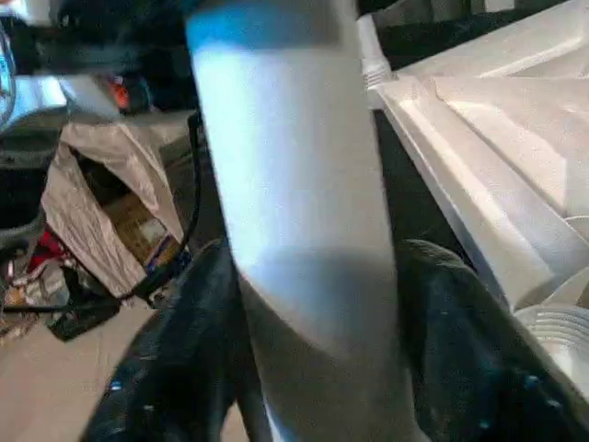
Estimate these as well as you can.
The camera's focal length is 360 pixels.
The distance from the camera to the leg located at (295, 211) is 3 in.
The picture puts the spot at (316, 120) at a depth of 3 in.
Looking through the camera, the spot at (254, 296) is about 3 in away.
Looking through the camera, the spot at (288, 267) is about 3 in away.
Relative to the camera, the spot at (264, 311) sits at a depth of 3 in.
